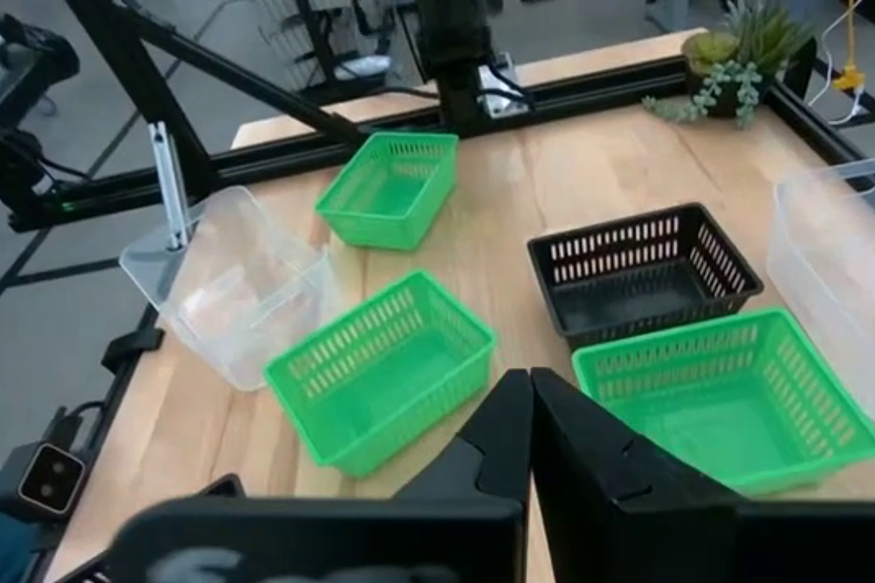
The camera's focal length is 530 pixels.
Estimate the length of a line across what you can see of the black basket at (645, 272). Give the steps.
Physical size ~ 15.9 cm
Edges: (546, 295), (739, 252)
Size in pixels = sqrt((739 - 546)**2 + (295 - 252)**2) = 198 px
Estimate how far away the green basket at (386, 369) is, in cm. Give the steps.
Physical size ~ 11.5 cm
Edges: (348, 312), (426, 430)
Size in pixels = sqrt((426 - 348)**2 + (430 - 312)**2) = 141 px
Depth = focal length * physical size / size in pixels = 530 * 11.5 / 141 = 43.2 cm
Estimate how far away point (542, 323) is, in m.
0.460
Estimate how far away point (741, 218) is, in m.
0.504
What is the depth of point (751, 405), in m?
0.372
